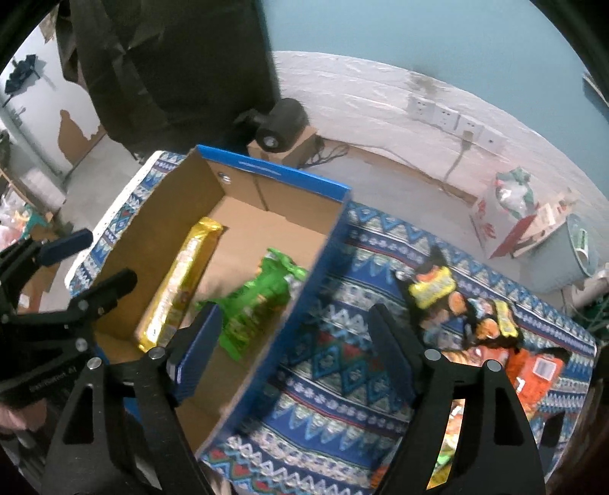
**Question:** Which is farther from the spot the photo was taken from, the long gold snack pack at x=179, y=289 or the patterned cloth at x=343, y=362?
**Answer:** The long gold snack pack sits farther back.

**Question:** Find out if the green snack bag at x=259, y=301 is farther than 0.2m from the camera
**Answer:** yes

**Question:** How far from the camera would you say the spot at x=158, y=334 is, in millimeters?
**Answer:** It's roughly 255mm from the lens.

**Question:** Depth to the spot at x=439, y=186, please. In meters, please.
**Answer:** Maybe 0.764m.

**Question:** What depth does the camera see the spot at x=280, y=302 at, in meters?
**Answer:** Estimated at 0.256m.

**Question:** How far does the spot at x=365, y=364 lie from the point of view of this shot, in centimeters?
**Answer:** I'd estimate 23.0cm.

